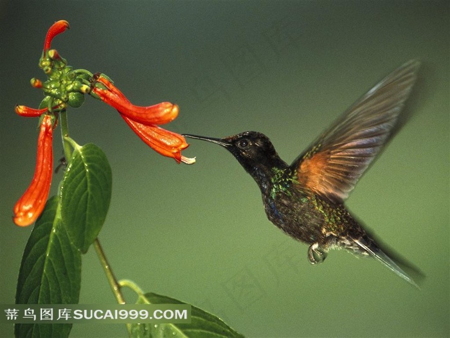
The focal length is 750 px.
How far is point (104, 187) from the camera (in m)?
0.271
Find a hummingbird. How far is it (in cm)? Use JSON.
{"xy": [326, 172], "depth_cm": 31.9}
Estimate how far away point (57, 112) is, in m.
0.279
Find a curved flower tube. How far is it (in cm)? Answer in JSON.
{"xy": [39, 179], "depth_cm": 28.6}
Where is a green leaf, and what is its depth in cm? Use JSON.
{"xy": [182, 330], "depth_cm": 29.7}
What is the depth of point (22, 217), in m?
0.280
